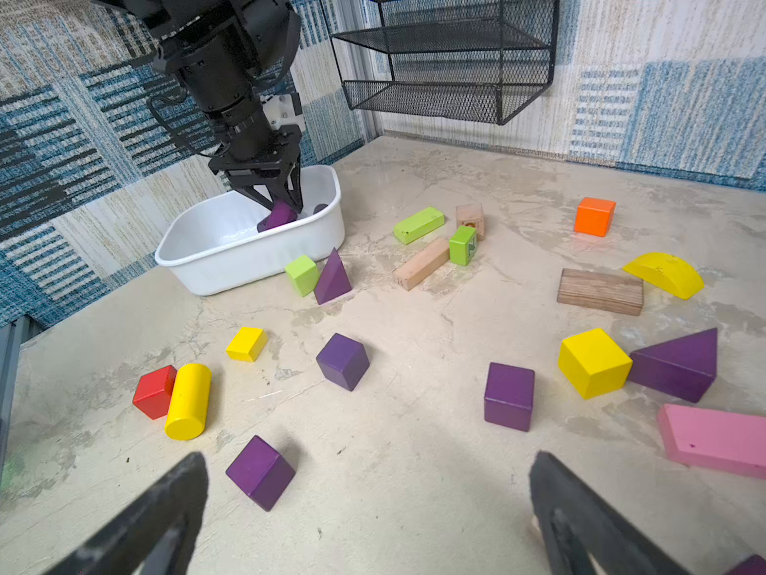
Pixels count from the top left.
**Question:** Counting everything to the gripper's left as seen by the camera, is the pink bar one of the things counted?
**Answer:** no

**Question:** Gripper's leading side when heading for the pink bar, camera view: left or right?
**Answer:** right

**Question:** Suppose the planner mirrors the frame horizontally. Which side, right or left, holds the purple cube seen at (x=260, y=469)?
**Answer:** right

